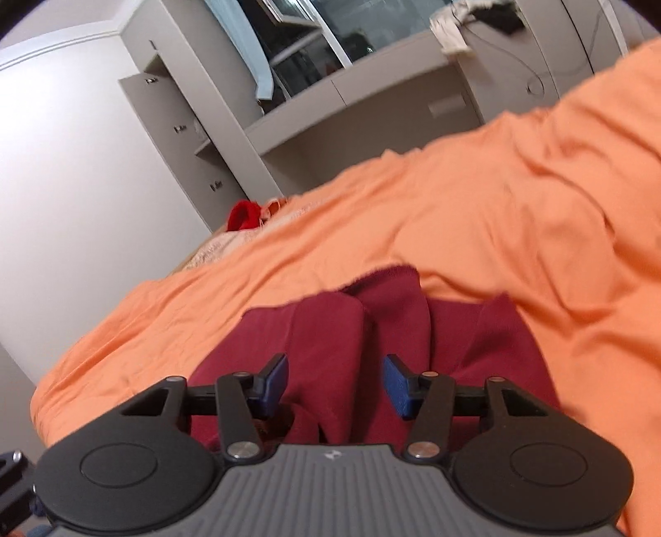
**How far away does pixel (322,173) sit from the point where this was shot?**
95.5in

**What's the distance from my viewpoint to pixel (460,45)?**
40.7in

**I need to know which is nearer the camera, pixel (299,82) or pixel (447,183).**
pixel (447,183)

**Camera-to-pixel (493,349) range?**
5.9in

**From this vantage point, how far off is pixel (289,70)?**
82.5in

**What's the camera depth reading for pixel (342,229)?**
18.7in

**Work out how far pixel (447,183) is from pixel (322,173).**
85.7in

